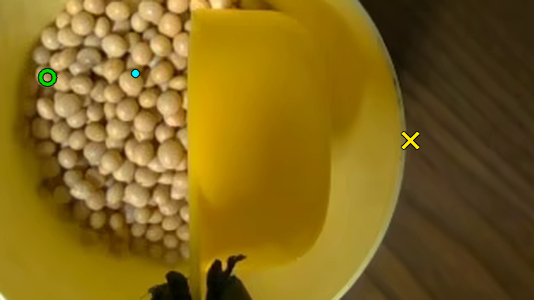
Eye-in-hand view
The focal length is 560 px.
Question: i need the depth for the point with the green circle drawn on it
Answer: 15.7 centimetres.

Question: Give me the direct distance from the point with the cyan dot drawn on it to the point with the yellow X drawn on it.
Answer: 12.3 centimetres.

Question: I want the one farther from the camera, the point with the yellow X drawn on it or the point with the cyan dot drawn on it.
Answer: The point with the yellow X drawn on it.

